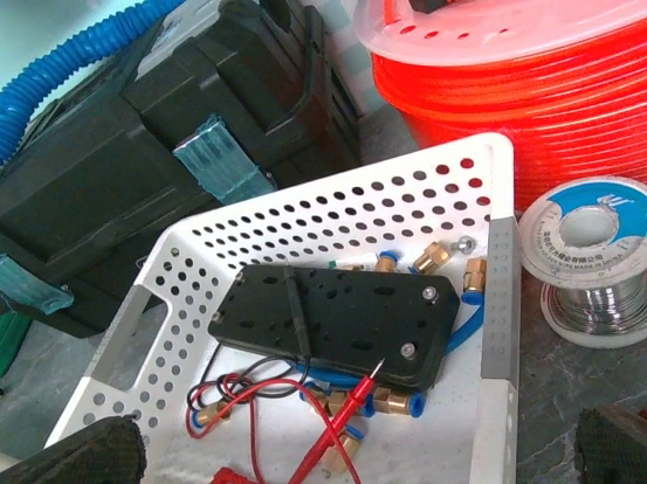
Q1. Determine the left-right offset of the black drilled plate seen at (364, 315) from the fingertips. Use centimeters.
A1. 1.0 centimeters to the right.

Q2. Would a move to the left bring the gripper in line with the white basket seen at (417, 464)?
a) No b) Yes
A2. a

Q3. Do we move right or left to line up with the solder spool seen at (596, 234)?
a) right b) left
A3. a

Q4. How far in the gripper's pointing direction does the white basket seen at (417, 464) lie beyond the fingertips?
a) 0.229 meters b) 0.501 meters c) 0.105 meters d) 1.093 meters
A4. c

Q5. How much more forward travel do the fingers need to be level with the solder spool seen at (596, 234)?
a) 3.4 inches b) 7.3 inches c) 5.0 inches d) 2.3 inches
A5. c

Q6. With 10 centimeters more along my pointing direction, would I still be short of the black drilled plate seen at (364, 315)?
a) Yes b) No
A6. a

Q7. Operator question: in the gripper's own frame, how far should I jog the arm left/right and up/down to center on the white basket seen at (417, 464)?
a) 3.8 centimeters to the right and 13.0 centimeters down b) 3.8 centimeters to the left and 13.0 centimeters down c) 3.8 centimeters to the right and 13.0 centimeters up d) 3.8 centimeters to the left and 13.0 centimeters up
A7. a

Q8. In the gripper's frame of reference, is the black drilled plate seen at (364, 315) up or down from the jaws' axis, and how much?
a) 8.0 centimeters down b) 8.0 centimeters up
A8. a

